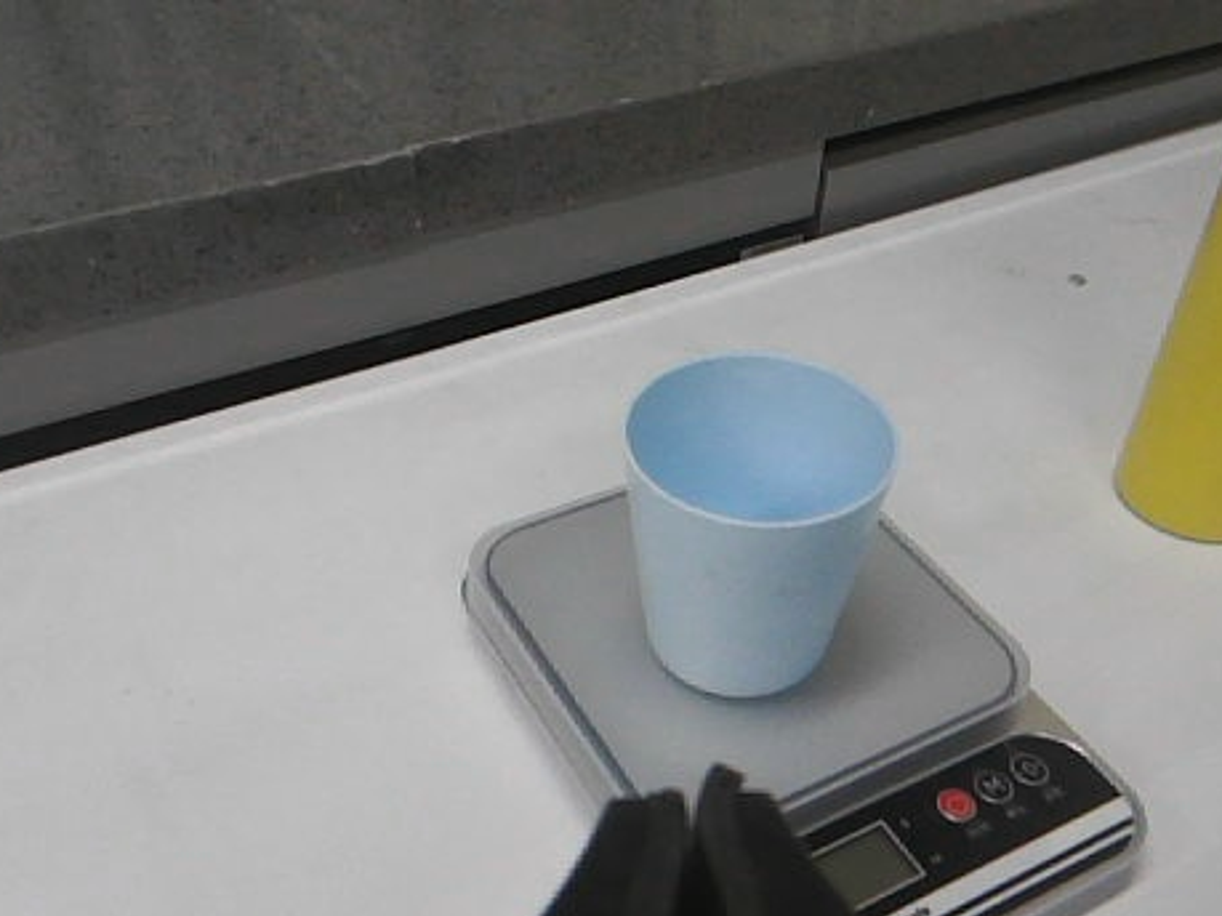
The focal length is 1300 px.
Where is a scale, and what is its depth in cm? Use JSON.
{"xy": [954, 810], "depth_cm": 39.0}
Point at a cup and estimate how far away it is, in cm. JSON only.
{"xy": [757, 459], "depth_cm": 40.0}
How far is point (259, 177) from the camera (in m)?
0.49
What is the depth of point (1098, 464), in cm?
55.1
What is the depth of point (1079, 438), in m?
0.56
